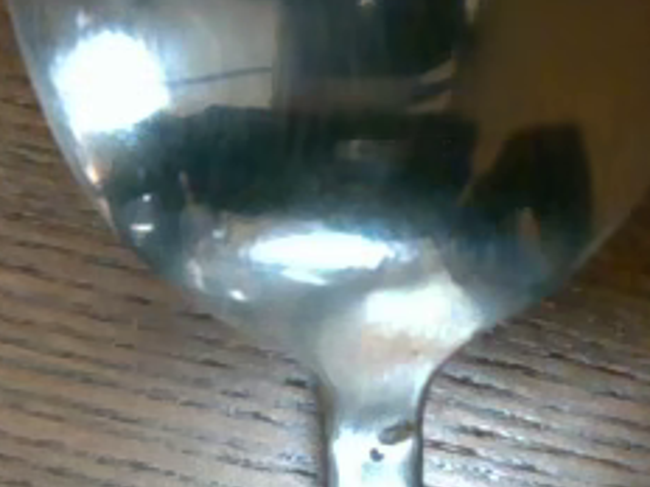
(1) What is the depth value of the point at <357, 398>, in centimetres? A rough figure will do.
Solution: 8 centimetres.
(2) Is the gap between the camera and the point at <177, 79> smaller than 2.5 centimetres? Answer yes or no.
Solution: No.
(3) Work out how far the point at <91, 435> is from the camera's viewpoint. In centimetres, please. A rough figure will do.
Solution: 8 centimetres.
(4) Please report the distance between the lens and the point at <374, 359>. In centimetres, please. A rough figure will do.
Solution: 7 centimetres.
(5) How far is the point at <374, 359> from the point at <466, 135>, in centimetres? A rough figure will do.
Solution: 2 centimetres.
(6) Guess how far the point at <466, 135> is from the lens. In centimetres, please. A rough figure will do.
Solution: 6 centimetres.
